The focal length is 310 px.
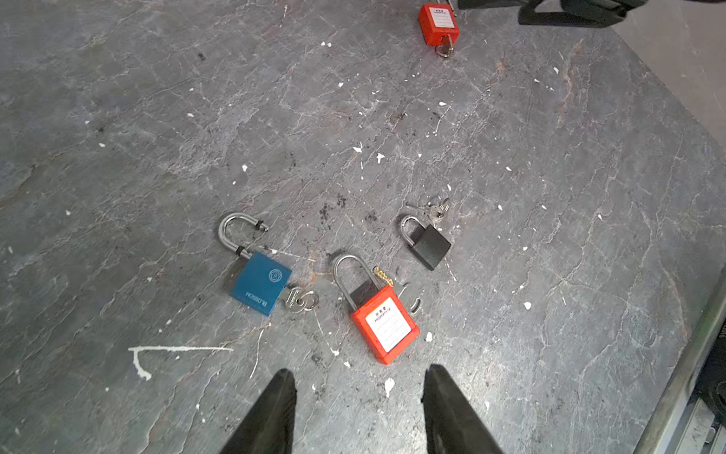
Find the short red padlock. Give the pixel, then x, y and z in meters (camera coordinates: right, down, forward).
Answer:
(385, 329), at (0.018, 0.076, 0.255)

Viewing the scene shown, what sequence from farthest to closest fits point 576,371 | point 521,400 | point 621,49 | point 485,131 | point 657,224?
1. point 621,49
2. point 657,224
3. point 485,131
4. point 576,371
5. point 521,400

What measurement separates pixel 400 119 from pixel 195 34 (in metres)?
0.227

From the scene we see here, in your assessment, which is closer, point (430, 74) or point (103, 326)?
point (103, 326)

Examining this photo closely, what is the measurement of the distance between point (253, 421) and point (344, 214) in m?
0.228

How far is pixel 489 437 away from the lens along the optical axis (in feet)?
0.227

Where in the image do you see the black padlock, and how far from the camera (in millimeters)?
(431, 245), 296 millimeters

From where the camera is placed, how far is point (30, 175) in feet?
0.782

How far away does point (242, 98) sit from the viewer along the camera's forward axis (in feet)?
0.990

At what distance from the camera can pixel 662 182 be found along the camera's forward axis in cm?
42.4

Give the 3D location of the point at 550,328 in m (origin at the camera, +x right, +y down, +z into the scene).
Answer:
(0.185, 0.093, 0.315)

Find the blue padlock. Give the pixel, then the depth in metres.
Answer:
(259,285), 0.245 metres

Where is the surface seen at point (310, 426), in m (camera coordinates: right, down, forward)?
(-0.040, 0.139, 0.241)

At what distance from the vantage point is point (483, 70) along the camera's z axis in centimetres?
40.0

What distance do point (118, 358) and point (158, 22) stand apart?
0.291 metres

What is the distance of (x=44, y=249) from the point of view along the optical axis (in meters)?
0.228

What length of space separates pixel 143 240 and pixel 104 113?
11.5 centimetres

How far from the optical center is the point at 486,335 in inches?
11.67

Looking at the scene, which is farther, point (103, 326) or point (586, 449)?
point (586, 449)

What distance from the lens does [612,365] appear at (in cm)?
32.2

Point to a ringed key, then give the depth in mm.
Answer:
(299,301), 259 mm
